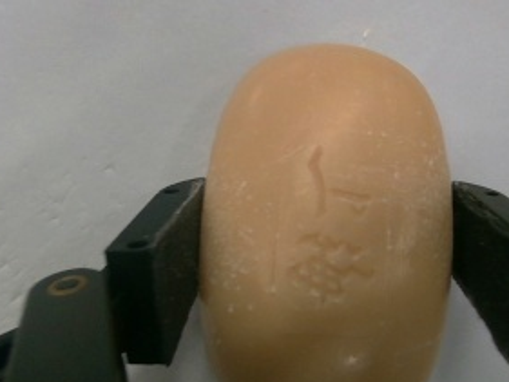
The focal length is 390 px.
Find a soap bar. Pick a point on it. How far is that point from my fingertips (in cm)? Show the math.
Where the fingertips would meet: at (320, 200), depth ≈ 10.8 cm
Soap bar: at (326, 216), depth ≈ 7.5 cm
Forward = object depth − fingertip depth = 7.5 − 10.8 = -3.3 cm
Right of the fingertips ≈ 0.0 cm
Down from the fingertips ≈ 0.4 cm
Straight-line distance = √(forward² + right² + down²) = √((-3.3)² + 0.0² + 0.4²) = 3.3 cm
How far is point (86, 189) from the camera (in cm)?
10.7
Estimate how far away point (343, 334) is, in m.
0.075
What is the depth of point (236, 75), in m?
0.113
